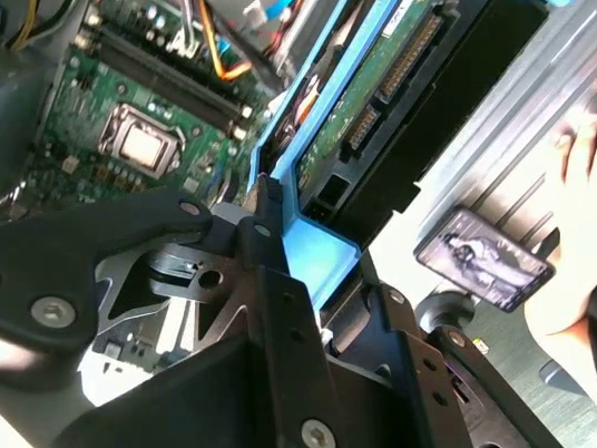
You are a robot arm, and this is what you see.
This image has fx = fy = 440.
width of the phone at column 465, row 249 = 7.6 cm
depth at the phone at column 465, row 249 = 48.8 cm
